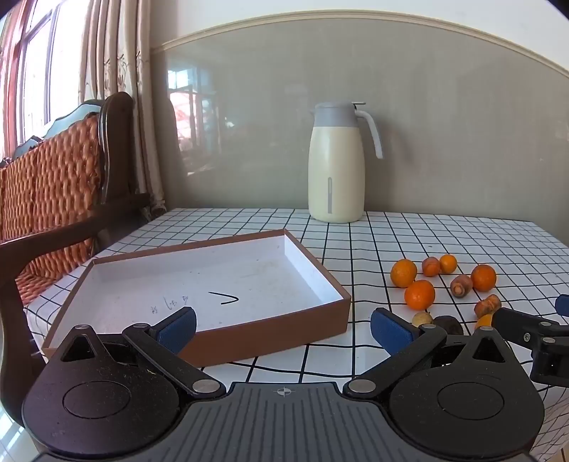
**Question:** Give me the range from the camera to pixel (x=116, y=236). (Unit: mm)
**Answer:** 644 millimeters

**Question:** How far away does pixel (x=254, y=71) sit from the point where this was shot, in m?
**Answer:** 0.623 meters

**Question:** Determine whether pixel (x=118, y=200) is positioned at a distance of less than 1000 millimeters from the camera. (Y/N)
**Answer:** Y

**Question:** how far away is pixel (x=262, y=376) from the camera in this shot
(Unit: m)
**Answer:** 0.226 meters

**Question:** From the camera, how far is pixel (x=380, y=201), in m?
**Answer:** 0.689 meters

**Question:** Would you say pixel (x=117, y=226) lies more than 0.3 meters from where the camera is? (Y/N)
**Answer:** Y

